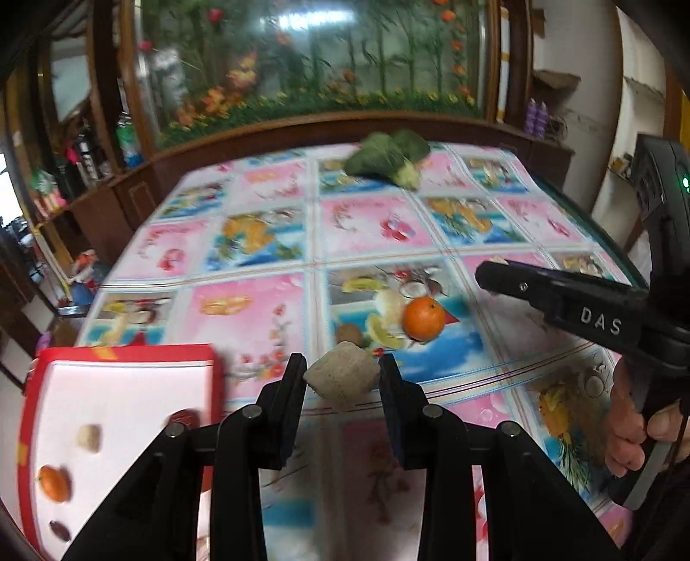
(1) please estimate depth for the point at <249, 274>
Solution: 10.5 inches
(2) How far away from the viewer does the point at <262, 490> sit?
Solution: 5.1 inches
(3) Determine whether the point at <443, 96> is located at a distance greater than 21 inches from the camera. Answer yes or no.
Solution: yes
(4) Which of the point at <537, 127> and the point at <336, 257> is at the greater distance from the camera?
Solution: the point at <537, 127>
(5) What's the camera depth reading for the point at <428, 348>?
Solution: 7.8 inches
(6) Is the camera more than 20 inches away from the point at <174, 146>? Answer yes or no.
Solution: yes
